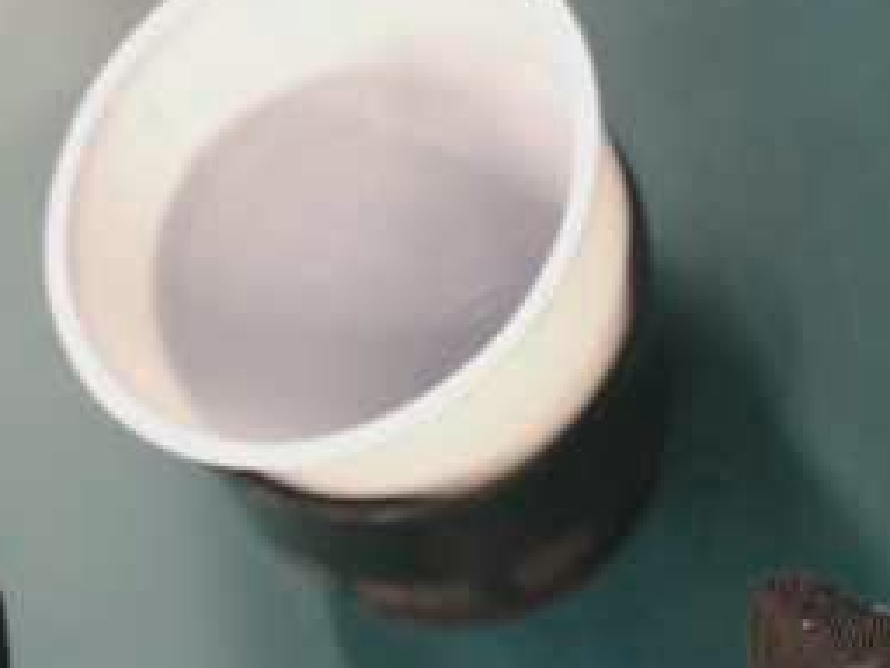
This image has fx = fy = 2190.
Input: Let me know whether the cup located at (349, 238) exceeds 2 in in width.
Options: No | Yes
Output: Yes
